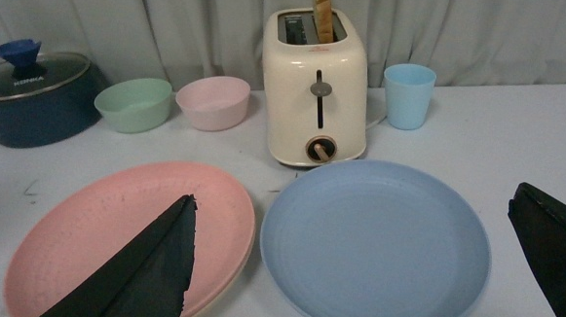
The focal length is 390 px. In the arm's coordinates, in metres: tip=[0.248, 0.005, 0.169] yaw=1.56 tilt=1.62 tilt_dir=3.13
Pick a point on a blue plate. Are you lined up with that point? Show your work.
Blue plate: at (375, 244)
Spot straight below the gripper: below the picture
Error right in the picture ≈ 0.056 m
Error up in the picture ≈ 0.215 m
Picture right, in the arm's axes = (cos(yaw), sin(yaw)) = (cos(1.56), sin(1.56)) = (0.011, 1.000)
Picture up, in the arm's axes = (-sin(yaw), cos(yaw)) = (-1.000, 0.011)
Move = error right · picture right + error up · picture up = 0.056 · (0.011, 1.000) + 0.215 · (-1.000, 0.011) = (-0.214, 0.058) m
Target = tip + move = (0.248, 0.005) + (-0.214, 0.058) = (0.034, 0.063) m
Distance to move = √((-0.214)² + 0.058²) = 0.222 m
Lined up (within 0.02 m)? 0.222 ≥ 0.02, so no
